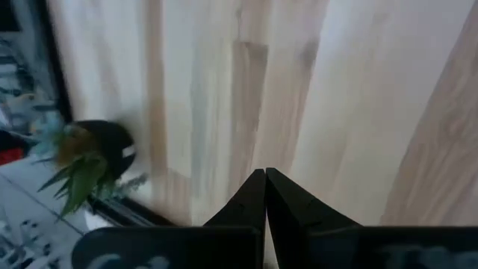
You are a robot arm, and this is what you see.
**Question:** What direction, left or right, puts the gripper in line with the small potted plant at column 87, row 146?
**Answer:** From what I can see, left.

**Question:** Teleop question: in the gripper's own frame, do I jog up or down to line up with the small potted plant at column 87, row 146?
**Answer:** Move down.

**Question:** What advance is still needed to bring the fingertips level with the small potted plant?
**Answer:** Approx. 0.182 m.

